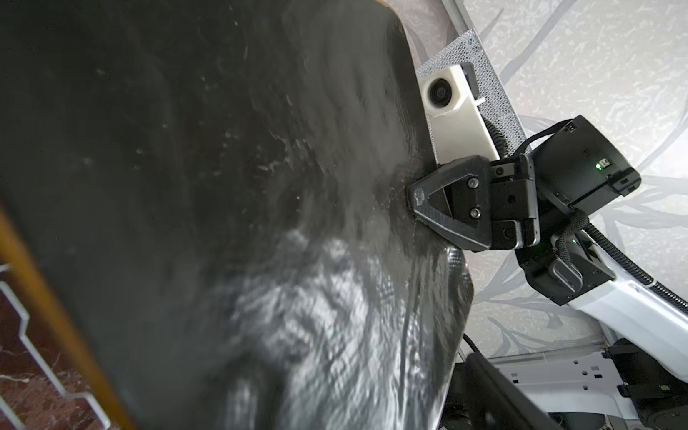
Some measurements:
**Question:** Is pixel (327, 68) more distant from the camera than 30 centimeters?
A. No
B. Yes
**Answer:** A. No

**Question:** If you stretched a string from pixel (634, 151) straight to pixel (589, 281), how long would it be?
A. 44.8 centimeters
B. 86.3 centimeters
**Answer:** A. 44.8 centimeters

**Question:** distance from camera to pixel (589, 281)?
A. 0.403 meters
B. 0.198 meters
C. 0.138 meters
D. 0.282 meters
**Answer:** D. 0.282 meters

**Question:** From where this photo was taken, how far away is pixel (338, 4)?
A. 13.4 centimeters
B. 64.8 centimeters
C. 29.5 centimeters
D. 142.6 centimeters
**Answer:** A. 13.4 centimeters

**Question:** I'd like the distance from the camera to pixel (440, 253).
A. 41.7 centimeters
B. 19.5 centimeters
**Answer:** B. 19.5 centimeters

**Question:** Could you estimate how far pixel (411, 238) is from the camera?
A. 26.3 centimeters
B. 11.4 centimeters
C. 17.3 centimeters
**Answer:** C. 17.3 centimeters

